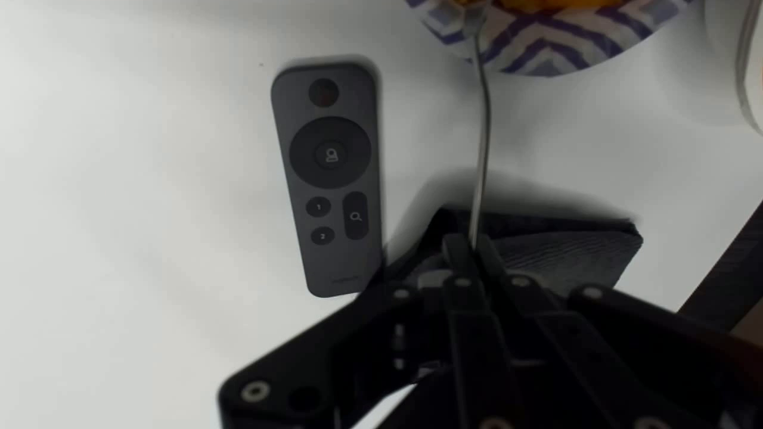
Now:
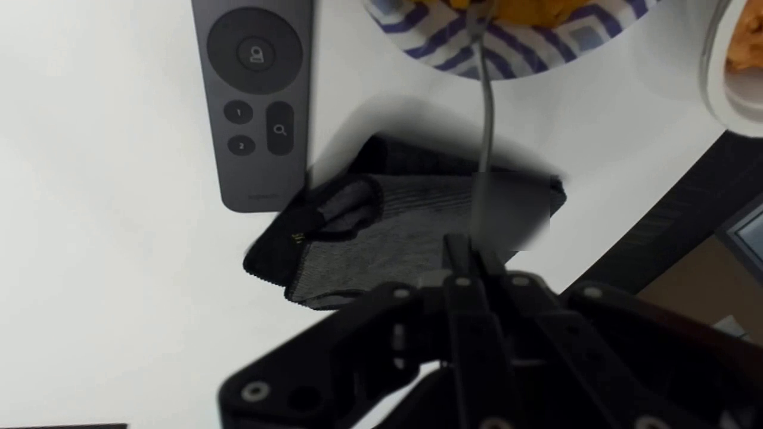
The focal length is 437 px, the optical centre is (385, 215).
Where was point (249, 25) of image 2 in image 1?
[324, 132]
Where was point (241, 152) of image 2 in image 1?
[323, 241]
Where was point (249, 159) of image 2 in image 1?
[330, 247]
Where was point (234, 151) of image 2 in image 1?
[316, 241]
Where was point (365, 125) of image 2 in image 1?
[432, 200]
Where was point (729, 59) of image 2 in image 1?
out of view
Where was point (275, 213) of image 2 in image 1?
[356, 294]
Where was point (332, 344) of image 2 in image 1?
on the gripper
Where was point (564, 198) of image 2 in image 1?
[640, 240]
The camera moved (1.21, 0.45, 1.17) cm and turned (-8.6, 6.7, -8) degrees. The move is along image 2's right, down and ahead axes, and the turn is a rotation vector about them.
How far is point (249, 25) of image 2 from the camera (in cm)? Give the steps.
Same point in image 1: (324, 132)
Lens distortion: small
Without the rotation = (324, 132) rotated by (8.6, -6.7, 8) degrees = (285, 47)
Disparity in x = 285 - 249 = 36 px
Pixels from centre = 285 - 385 = -100 px
Depth = (focal length * move right - pixels from centre * move ahead) / disparity = (437 * 1.21 - (-100) * 1.17) / 36 = (528.77 - (-117)) / 36 = 645.77 / 36 = 17.9 cm
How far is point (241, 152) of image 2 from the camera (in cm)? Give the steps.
Same point in image 1: (323, 241)
Lens distortion: small
Without the rotation = (323, 241) rotated by (8.6, -6.7, 8) degrees = (271, 162)
Disparity in x = 271 - 241 = 30 px
Pixels from centre = 271 - 385 = -114 px
Depth = (focal length * move right - pixels from centre * move ahead) / disparity = (437 * 1.21 - (-114) * 1.17) / 30 = (528.77 - (-133.38)) / 30 = 662.15 / 30 = 22.1 cm
